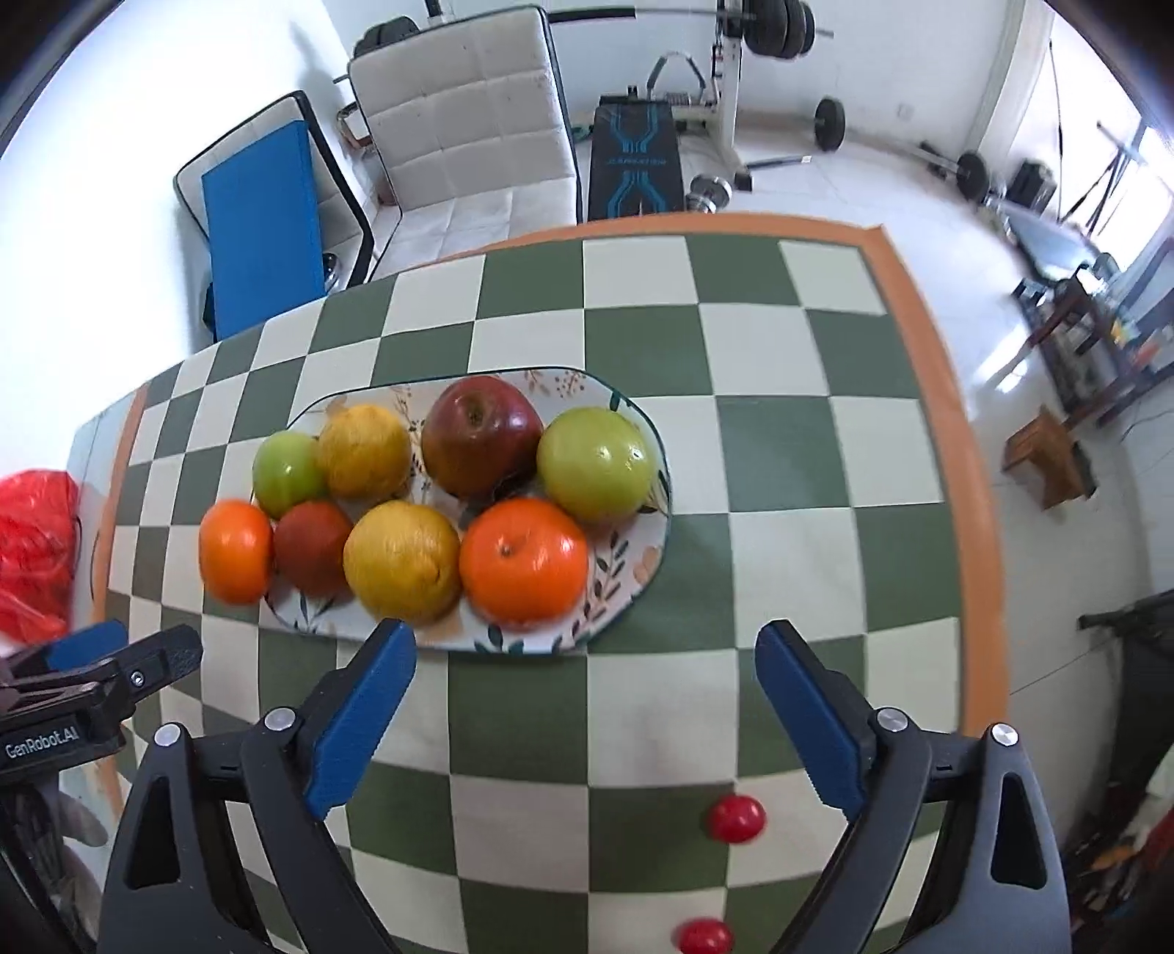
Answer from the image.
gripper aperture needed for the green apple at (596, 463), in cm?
5.5

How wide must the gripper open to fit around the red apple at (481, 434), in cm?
6.0

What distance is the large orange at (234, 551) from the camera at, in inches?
7.4

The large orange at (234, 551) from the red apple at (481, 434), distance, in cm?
15.2

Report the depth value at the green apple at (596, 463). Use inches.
7.8

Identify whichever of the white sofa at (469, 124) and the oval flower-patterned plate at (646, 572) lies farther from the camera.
white sofa

